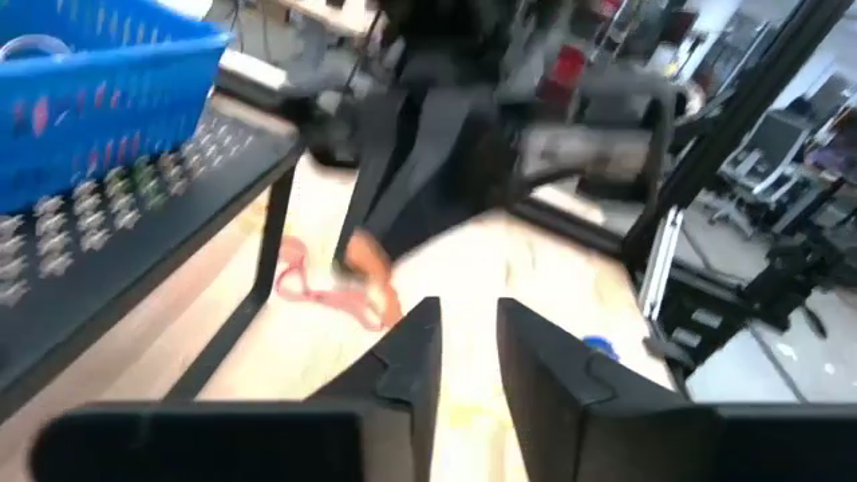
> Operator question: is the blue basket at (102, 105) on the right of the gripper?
No.
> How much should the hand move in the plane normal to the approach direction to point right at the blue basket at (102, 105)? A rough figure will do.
You'd move 5 inches to the left and 2 inches up.
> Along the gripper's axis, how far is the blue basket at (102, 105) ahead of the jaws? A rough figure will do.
Something like 3 inches.
